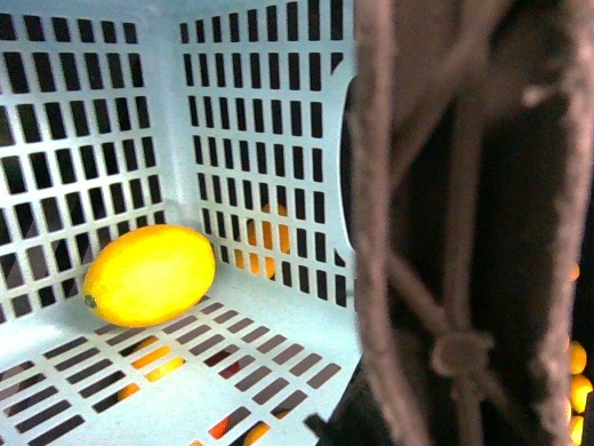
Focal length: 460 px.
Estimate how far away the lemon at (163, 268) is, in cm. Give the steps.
Actual span ≈ 8.5 cm
Edge pixels: (88, 306), (211, 245)
Apparent span = √((211 - 88)² + (306 - 245)²) = 137 px
Depth = focal length · actual span / apparent span = 460 · 8.5 / 137 = 28.5 cm
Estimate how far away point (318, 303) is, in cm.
30.7
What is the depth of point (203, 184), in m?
0.331
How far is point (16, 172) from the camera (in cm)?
25.9
